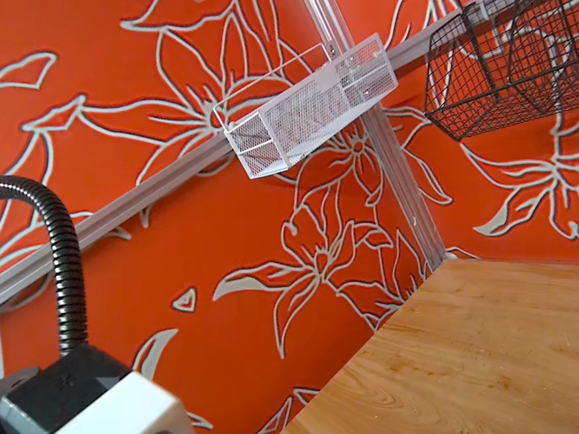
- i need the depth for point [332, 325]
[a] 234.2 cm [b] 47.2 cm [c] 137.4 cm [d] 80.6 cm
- [d] 80.6 cm
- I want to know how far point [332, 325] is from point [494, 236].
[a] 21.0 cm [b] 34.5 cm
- [b] 34.5 cm
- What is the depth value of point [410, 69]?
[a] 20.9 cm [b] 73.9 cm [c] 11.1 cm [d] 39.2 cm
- [b] 73.9 cm
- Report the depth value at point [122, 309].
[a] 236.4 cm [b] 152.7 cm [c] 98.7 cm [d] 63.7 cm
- [d] 63.7 cm
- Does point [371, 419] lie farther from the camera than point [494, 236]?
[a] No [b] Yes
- [a] No
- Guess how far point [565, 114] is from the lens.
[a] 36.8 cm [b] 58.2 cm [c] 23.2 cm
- [b] 58.2 cm
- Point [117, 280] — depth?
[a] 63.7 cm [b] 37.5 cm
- [a] 63.7 cm
